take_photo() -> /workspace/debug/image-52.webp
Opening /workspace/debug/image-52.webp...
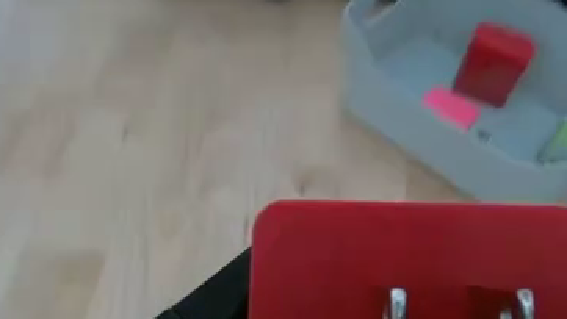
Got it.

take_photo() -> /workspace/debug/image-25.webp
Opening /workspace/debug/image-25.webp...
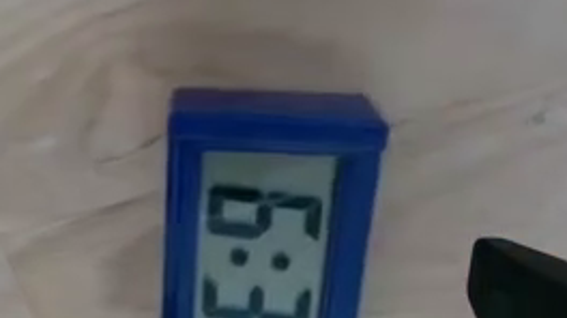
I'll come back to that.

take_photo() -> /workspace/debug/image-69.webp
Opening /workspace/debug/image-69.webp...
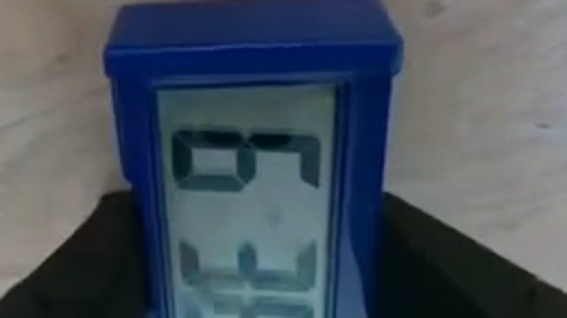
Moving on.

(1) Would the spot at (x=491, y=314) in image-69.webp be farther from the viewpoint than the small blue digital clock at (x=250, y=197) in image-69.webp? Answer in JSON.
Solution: {"answer": false}
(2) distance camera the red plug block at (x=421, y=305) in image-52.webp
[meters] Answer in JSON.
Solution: {"answer_m": 0.061}
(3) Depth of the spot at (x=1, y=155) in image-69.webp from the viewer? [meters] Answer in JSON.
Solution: {"answer_m": 0.095}
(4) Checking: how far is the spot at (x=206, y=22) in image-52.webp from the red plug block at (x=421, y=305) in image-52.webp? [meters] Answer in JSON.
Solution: {"answer_m": 0.410}
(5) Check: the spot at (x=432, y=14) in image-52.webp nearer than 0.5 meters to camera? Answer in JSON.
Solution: {"answer": true}
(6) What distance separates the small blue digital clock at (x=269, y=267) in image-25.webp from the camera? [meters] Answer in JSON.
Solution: {"answer_m": 0.132}
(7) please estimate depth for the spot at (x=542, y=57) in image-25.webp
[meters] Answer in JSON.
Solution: {"answer_m": 0.129}
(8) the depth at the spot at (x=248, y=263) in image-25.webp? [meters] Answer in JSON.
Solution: {"answer_m": 0.131}
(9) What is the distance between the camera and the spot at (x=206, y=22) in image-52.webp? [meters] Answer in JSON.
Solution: {"answer_m": 0.440}
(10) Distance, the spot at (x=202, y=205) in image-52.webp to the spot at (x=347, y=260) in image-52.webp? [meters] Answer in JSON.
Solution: {"answer_m": 0.275}
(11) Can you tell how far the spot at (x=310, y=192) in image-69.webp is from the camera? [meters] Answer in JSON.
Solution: {"answer_m": 0.095}
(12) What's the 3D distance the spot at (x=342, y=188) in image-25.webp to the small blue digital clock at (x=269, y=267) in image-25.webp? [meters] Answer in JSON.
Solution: {"answer_m": 0.021}
